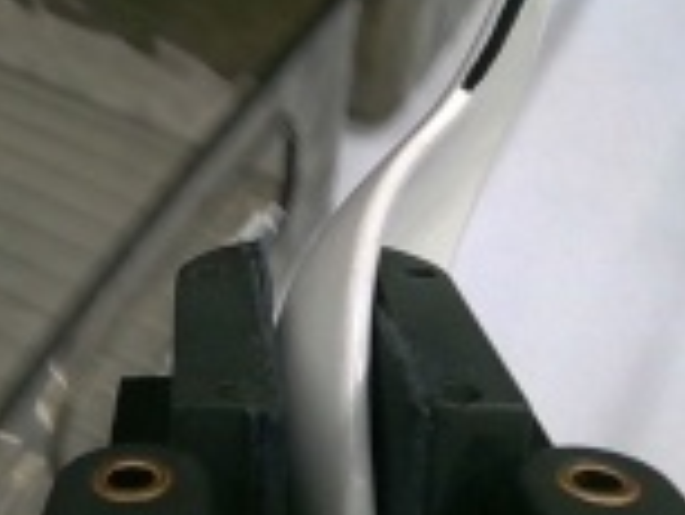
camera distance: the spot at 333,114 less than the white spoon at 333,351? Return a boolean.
false
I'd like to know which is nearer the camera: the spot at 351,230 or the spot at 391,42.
the spot at 351,230
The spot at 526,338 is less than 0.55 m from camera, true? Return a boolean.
true
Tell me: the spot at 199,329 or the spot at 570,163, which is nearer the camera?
the spot at 199,329
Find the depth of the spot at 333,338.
~0.095 m
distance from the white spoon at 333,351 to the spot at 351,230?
~0.018 m
